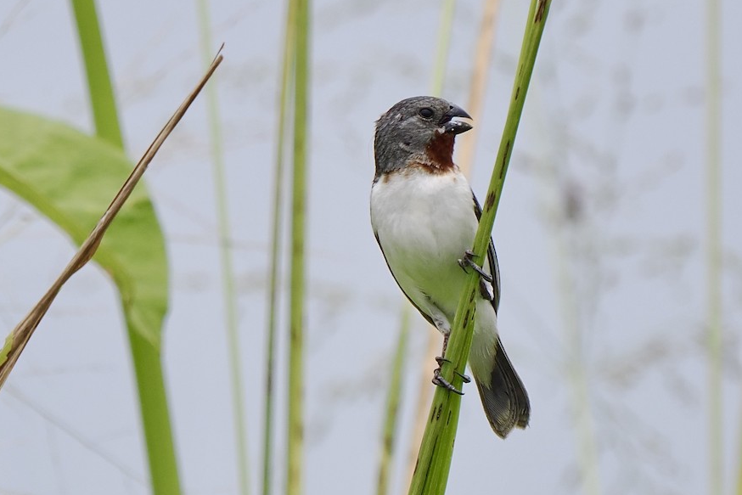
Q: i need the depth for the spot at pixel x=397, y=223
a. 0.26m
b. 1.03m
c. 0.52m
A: c. 0.52m
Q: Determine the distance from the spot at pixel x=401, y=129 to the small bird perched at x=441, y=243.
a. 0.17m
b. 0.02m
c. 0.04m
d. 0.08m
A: c. 0.04m
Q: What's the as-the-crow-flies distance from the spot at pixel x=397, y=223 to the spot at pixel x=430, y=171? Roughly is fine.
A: 0.02m
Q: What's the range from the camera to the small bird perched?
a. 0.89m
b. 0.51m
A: b. 0.51m
